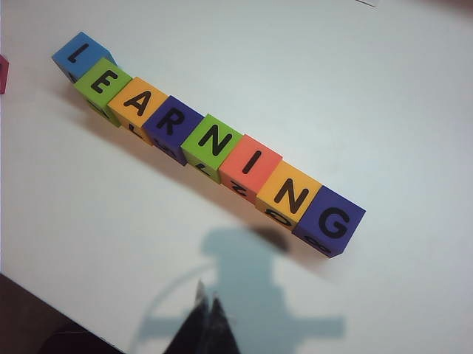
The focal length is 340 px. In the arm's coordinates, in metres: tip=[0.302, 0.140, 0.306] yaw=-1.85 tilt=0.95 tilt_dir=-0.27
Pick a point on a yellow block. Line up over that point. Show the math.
Yellow block: at (288, 192)
Where the gripper would land: (236, 314)
Offset right in the image ≈ 0.052 m
Offset up in the image ≈ 0.118 m
Image right, in the arm's axes = (cos(yaw), sin(yaw)) = (cos(-1.85), sin(-1.85)) = (-0.276, -0.961)
Image up, in the arm's axes = (-sin(yaw), cos(yaw)) = (0.961, -0.276)
Move = offset right × image right + offset up × image up = 0.052 × (-0.276, -0.961) + 0.118 × (0.961, -0.276) = (0.099, -0.083) m
Target = tip + move = (0.302, 0.140) + (0.099, -0.083) = (0.401, 0.057) m
Length of the move = √(0.099² + (-0.083)²) = 0.129 m
Lined up to begin with (within 0.02 m)? 0.129 ≥ 0.02, so no
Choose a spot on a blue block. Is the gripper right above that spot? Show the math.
Blue block: at (327, 225)
Where the gripper would land: (236, 314)
Offset right in the image ≈ 0.089 m
Offset up in the image ≈ 0.084 m
Image right, in the arm's axes = (cos(yaw), sin(yaw)) = (cos(-1.85), sin(-1.85)) = (-0.276, -0.961)
Image up, in the arm's axes = (-sin(yaw), cos(yaw)) = (0.961, -0.276)
Move = offset right × image right + offset up × image up = 0.089 × (-0.276, -0.961) + 0.084 × (0.961, -0.276) = (0.056, -0.109) m
Target = tip + move = (0.302, 0.140) + (0.056, -0.109) = (0.358, 0.031) m
Length of the move = √(0.056² + (-0.109)²) = 0.123 m
Lined up (within 0.02 m)? 0.123 ≥ 0.02, so no
